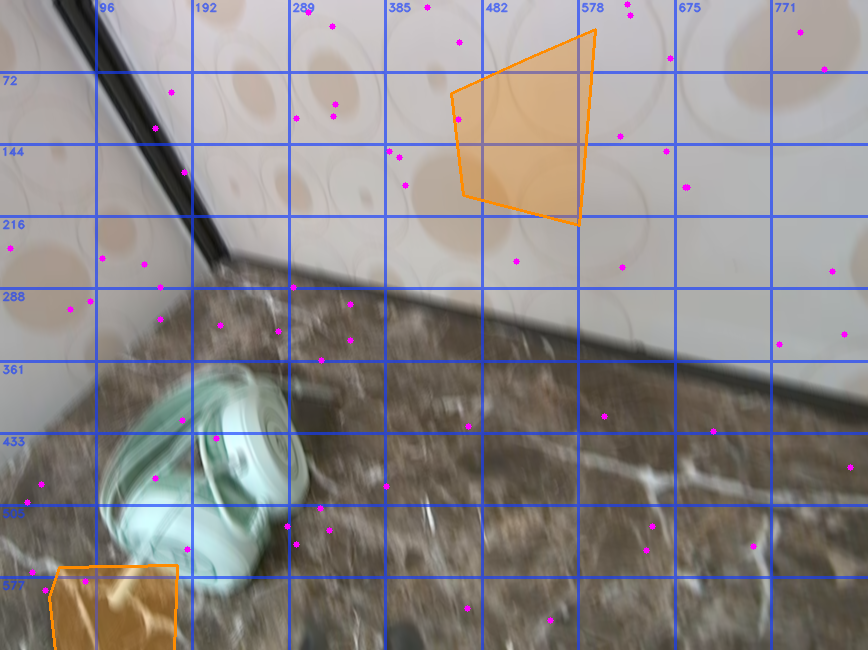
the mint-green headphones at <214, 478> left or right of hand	Left
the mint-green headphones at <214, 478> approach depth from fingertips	22.6 cm
